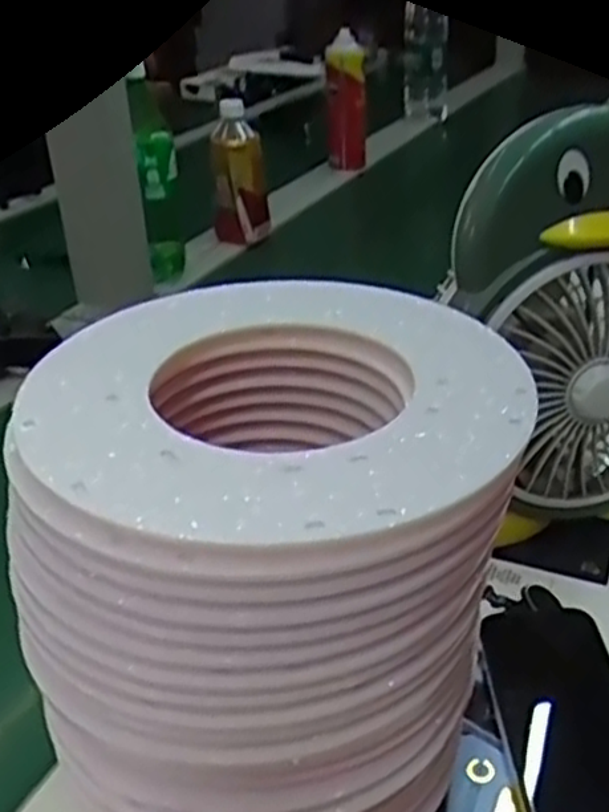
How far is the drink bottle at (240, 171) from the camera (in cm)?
123.6
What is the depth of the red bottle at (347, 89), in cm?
162.5
